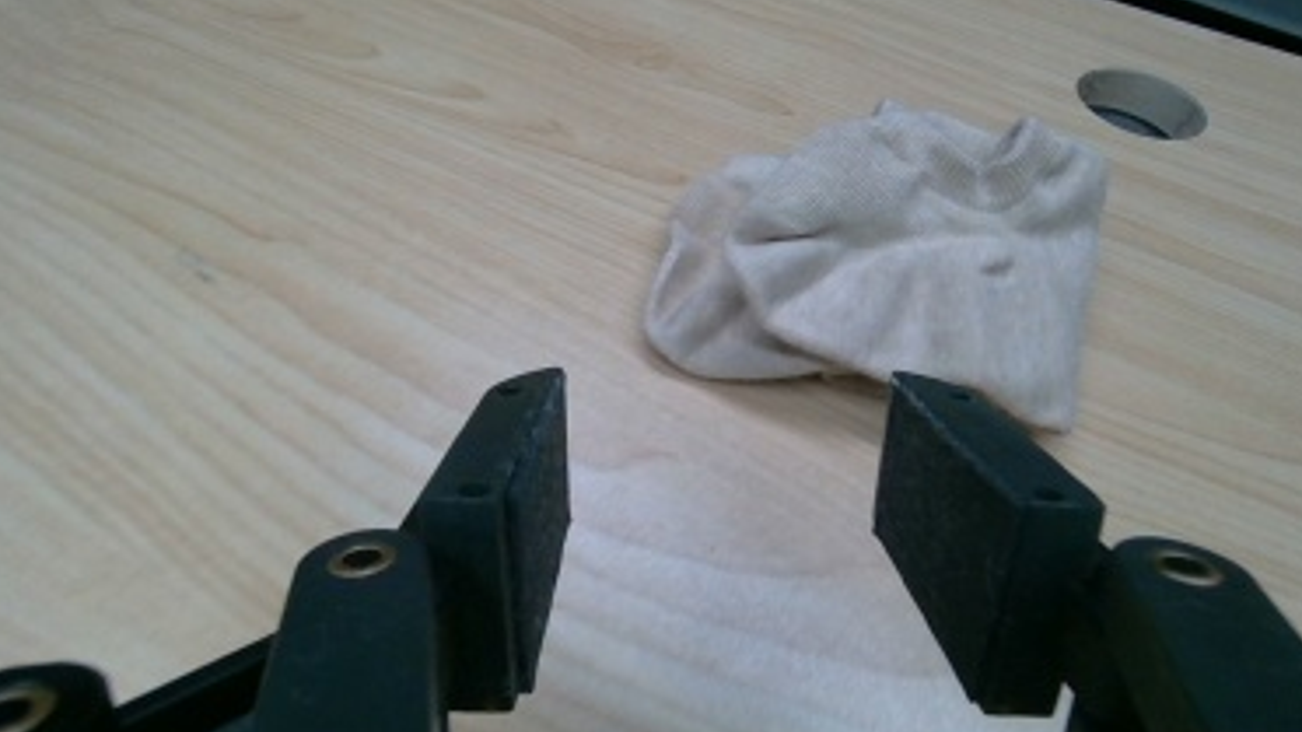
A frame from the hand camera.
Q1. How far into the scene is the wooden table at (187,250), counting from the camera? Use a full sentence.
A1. Seen from the camera, the wooden table lies at a depth of 21.6 centimeters.

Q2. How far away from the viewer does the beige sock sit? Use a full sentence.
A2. The camera is separated from the beige sock by 18.9 centimeters.

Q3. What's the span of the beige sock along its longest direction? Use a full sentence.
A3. Measured end to end, the beige sock is approximately 11.4 centimeters.

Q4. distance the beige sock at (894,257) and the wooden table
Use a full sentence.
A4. The real-world distance between the beige sock and the wooden table is approximately 19.6 centimeters.

